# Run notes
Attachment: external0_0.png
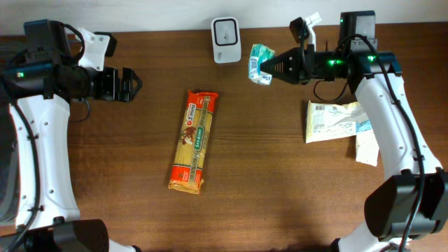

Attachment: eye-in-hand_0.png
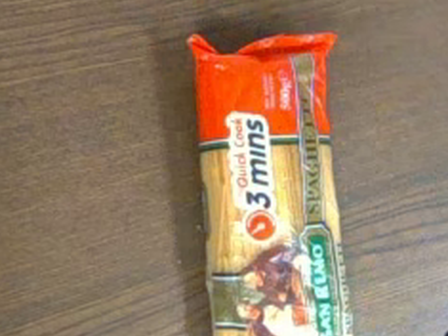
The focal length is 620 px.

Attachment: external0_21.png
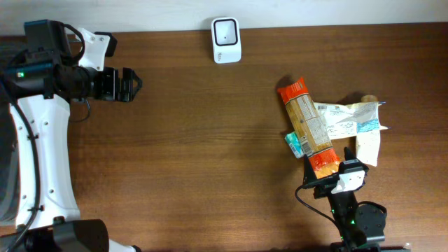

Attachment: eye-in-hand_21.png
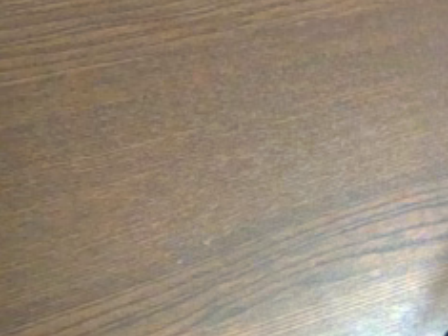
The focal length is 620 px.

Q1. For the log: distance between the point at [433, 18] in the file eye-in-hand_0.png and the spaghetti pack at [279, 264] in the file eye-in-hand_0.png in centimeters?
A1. Around 22.6 cm, point to point.

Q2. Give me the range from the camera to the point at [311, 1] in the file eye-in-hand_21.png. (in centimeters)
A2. Somewhere near 43.7 cm.

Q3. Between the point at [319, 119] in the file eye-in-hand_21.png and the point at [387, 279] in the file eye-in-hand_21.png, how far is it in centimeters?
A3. About 11.5 cm.

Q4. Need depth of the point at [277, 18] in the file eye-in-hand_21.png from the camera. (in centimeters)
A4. About 42.6 cm.

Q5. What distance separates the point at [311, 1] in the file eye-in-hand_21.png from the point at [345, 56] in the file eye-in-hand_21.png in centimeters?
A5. Roughly 4.5 cm.

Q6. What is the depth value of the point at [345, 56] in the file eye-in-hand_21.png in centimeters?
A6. Somewhere near 44.0 cm.

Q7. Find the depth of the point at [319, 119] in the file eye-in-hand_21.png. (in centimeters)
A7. It's 42.7 cm away.

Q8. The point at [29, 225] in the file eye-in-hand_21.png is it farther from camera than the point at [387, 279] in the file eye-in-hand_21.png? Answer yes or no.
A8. no

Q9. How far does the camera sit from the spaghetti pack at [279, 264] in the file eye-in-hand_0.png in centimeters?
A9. Depth: 36.3 cm.

